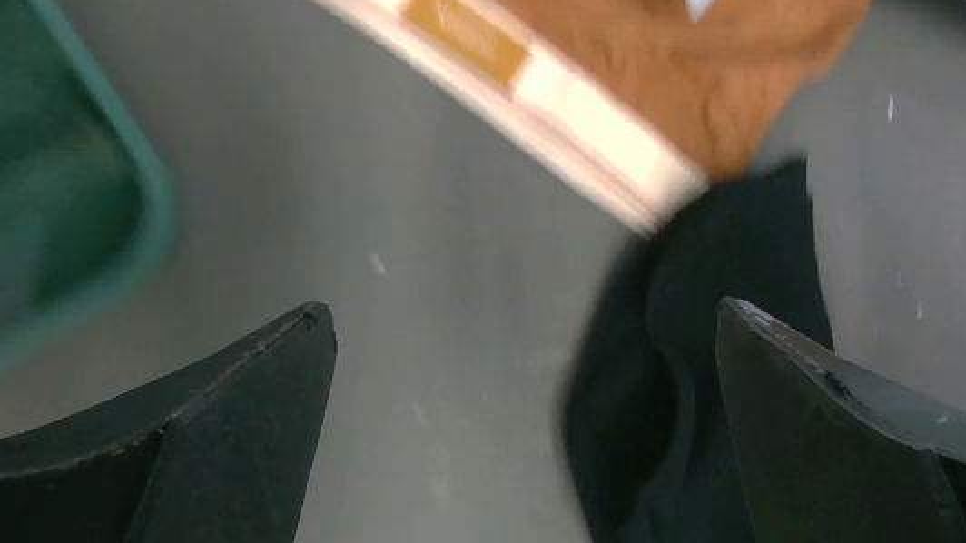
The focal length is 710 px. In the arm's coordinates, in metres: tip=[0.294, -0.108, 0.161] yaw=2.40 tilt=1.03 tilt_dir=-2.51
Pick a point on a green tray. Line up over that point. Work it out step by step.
Green tray: at (49, 197)
Spot straight below the gripper: (412, 319)
Gap right in the image ~ -0.133 m
Gap up in the image ~ 0.045 m
Image right, in the arm's axes = (cos(yaw), sin(yaw)) = (cos(2.40), sin(2.40)) = (-0.737, 0.675)
Image up, in the arm's axes = (-sin(yaw), cos(yaw)) = (-0.675, -0.737)
Move = gap right * image right + gap up * image up = -0.133 * (-0.737, 0.675) + 0.045 * (-0.675, -0.737) = (0.068, -0.123) m
Target = tip + move = (0.294, -0.108) + (0.068, -0.123) = (0.362, -0.231) m
Length of the move = sqrt(0.068**2 + (-0.123)**2) = 0.141 m
Lined up before moving (within 0.02 m)? 0.141 >= 0.02, so no
